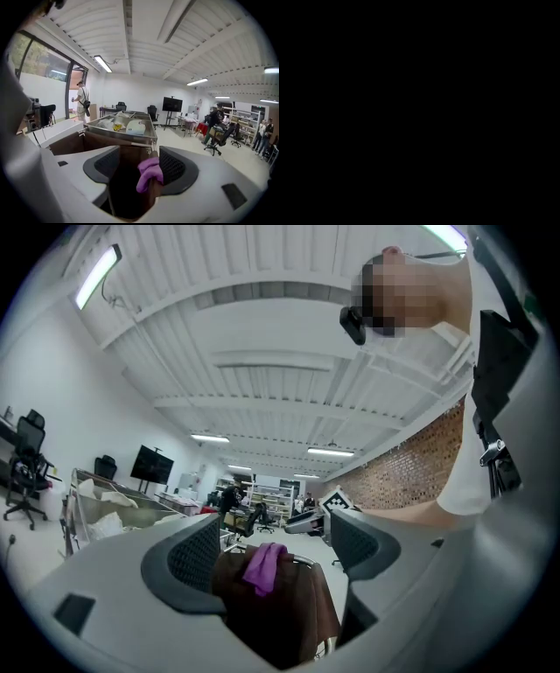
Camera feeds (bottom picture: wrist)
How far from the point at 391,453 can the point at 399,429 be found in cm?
58.6

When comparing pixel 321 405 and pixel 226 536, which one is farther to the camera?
pixel 321 405

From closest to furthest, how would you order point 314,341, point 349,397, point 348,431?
1. point 314,341
2. point 349,397
3. point 348,431

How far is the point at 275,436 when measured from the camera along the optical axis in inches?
149.20

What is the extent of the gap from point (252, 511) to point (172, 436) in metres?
3.273

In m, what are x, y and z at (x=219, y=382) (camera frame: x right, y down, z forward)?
(-1.005, -1.109, 2.076)

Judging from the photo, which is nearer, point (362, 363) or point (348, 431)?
point (362, 363)

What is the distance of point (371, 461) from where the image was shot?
3178 mm

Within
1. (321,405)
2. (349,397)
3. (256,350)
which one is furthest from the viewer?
(321,405)

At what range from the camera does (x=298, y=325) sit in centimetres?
92.2

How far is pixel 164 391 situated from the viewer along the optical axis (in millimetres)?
2324

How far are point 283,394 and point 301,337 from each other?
119.2cm

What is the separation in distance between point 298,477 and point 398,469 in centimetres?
369.7

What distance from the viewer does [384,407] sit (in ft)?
6.603

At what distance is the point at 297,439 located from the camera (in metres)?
3.765

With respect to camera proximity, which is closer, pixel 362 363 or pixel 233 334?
pixel 233 334

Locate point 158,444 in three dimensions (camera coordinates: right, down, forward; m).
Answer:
(-3.308, -0.053, 2.949)

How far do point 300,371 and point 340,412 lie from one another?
106.0 cm

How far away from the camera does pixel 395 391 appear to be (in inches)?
64.41

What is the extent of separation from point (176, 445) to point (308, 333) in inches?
180.69

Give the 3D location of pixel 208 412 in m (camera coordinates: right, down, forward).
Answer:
(-1.662, -0.830, 2.927)

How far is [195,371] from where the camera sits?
183.6cm

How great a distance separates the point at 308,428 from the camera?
10.315ft
